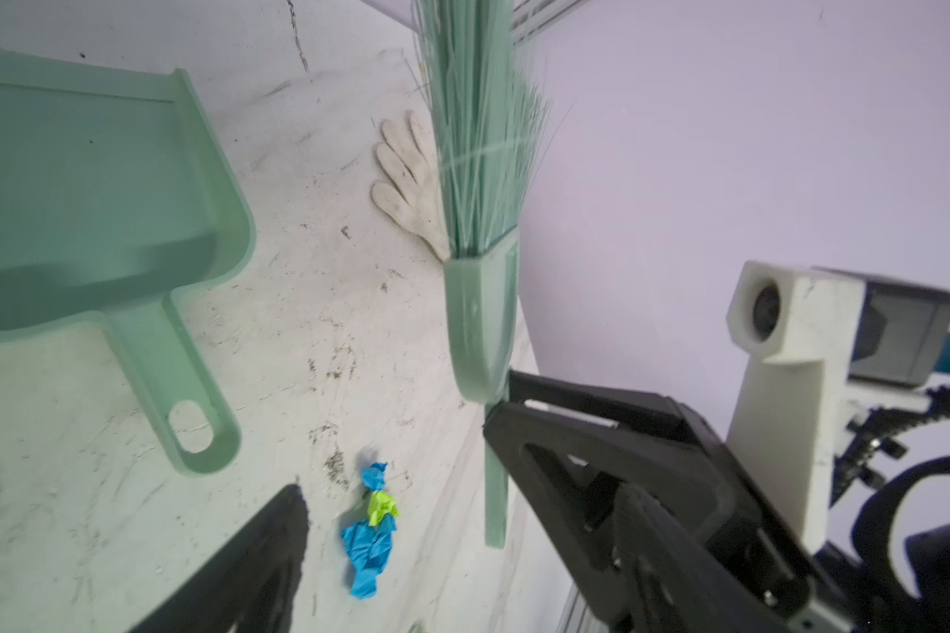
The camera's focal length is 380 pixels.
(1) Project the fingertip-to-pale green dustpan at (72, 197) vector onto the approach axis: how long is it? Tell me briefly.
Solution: Looks like 4.9 inches.
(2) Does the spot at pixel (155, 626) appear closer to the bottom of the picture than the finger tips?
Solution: Yes.
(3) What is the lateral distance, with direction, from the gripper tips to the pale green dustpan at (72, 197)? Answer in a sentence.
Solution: I'd say 7.4 inches left.
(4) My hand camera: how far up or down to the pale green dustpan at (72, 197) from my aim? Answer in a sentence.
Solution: The pale green dustpan at (72, 197) is 1.8 inches up.
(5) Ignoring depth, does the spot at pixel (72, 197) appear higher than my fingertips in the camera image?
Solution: Yes.
